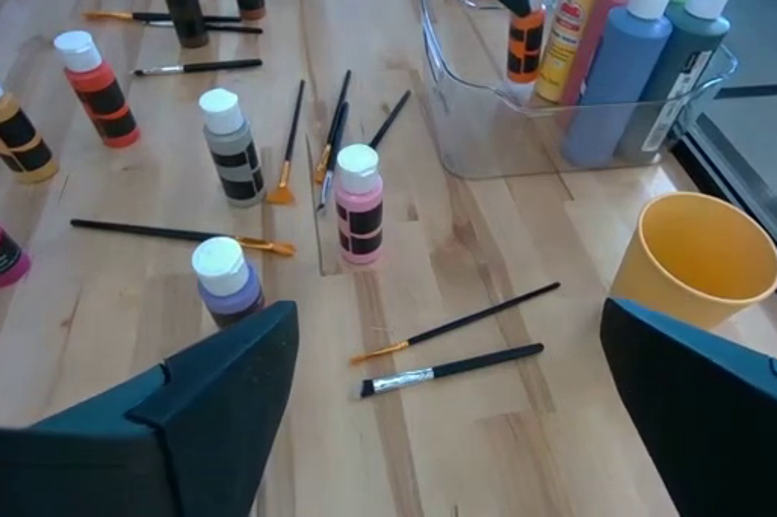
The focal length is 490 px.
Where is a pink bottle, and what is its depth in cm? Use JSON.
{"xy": [360, 179], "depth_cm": 31.7}
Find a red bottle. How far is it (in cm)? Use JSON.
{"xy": [91, 76], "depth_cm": 39.9}
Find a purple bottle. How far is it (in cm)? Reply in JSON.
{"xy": [229, 284], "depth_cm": 26.8}
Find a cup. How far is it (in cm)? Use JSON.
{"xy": [699, 269], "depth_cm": 33.2}
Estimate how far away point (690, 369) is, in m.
0.079
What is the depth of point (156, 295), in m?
0.361
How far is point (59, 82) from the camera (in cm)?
50.6
